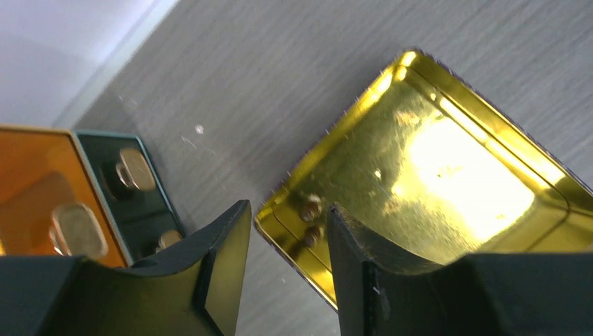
If you measured straight from pixel (487,47) to pixel (405,322) with a ruler, what would you get?
1: 83 mm 2: 119 mm 3: 172 mm 4: 247 mm
=> 4: 247 mm
Check if pixel (498,22) is closer to camera than pixel (405,322).
1: No 2: Yes
=> 1: No
Which one is farther, camera-wise: pixel (191,106) or pixel (590,145)?
1: pixel (191,106) 2: pixel (590,145)
=> 1: pixel (191,106)
Say the depth of pixel (518,248).
1: 50 mm 2: 230 mm 3: 494 mm 4: 107 mm
=> 2: 230 mm
